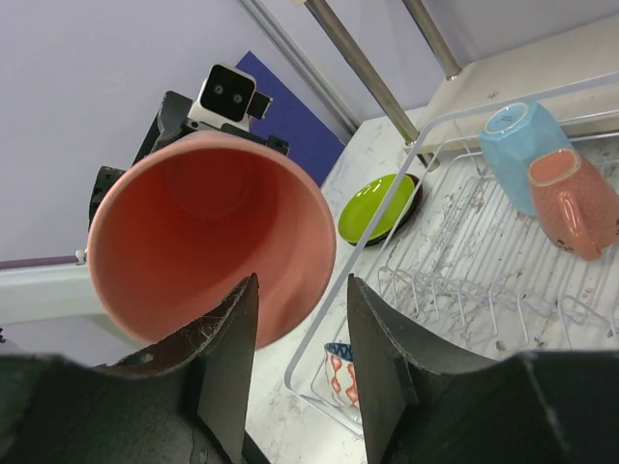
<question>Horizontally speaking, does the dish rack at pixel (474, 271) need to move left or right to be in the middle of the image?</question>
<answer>left</answer>
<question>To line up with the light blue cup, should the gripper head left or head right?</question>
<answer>right</answer>
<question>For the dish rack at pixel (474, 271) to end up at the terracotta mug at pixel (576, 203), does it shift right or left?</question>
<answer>right</answer>
